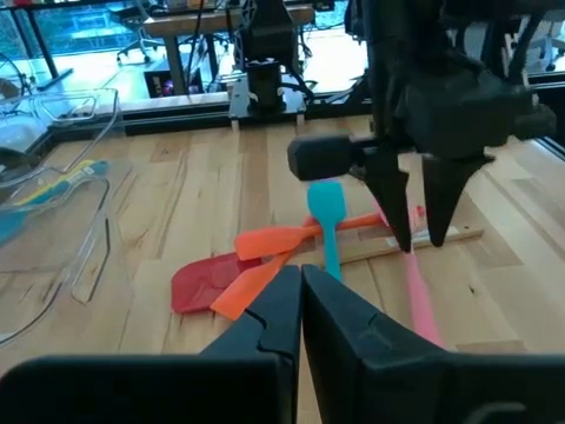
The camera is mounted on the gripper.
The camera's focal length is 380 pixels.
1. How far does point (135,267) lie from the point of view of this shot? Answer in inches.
The depth is 14.4 in.
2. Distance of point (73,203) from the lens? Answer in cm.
47.2 cm.
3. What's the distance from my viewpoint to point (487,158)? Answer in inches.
Approximately 10.4 in.
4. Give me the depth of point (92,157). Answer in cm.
56.8 cm from the camera.
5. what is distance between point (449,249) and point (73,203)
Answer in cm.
43.8 cm
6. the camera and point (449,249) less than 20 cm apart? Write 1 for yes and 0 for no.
0
